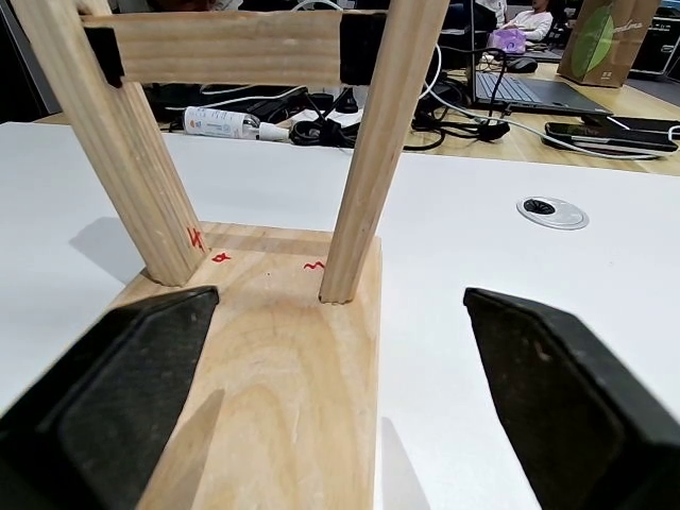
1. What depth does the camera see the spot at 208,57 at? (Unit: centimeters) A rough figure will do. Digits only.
13
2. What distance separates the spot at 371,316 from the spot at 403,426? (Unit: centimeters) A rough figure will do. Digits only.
5
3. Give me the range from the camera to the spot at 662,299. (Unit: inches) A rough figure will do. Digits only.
8
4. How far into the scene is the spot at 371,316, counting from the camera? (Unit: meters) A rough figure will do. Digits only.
0.16
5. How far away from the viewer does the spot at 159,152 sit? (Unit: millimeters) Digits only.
165
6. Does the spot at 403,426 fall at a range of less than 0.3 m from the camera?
Yep.
